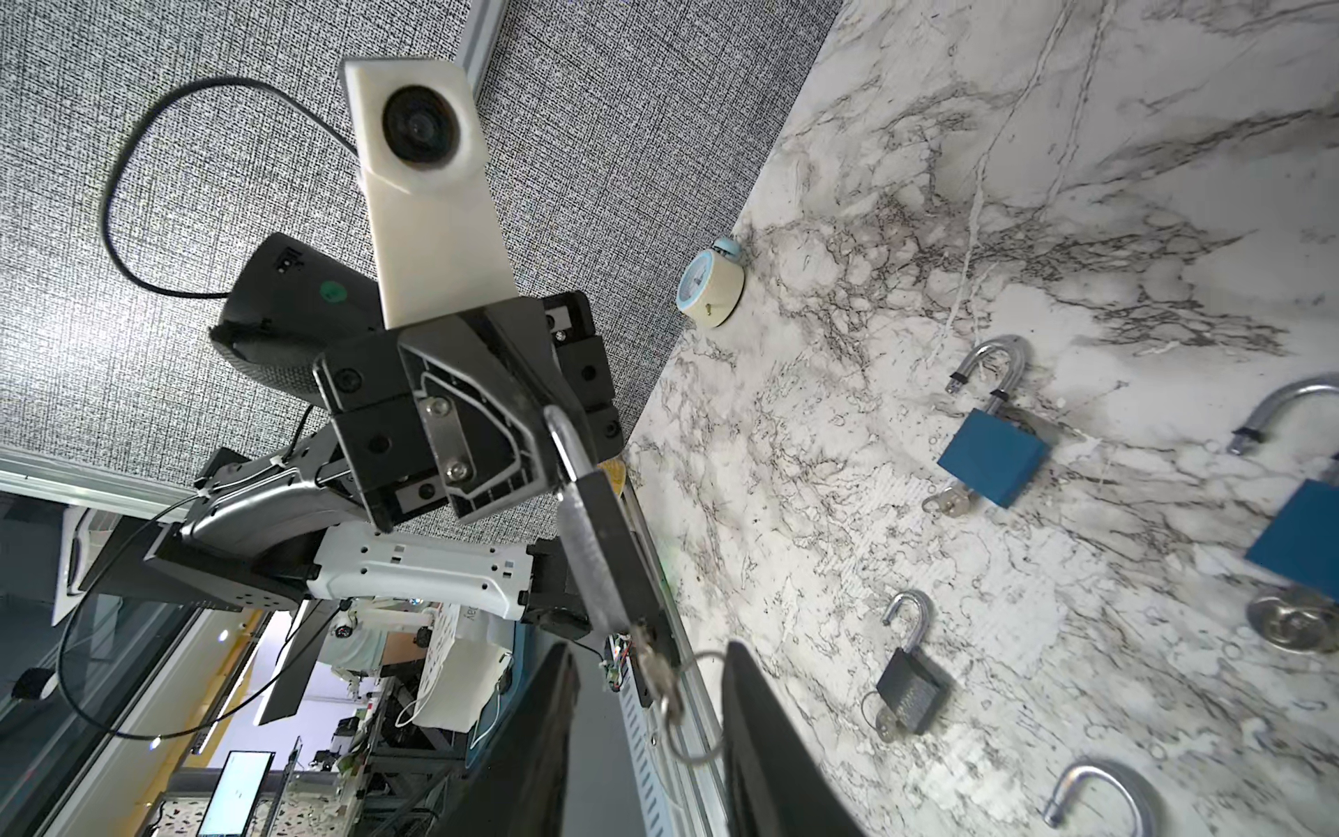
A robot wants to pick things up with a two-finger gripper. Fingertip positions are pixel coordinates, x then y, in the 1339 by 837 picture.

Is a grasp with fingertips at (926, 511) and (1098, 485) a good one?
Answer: No

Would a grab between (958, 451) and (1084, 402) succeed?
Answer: No

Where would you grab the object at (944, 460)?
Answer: [[964, 408], [1080, 454]]

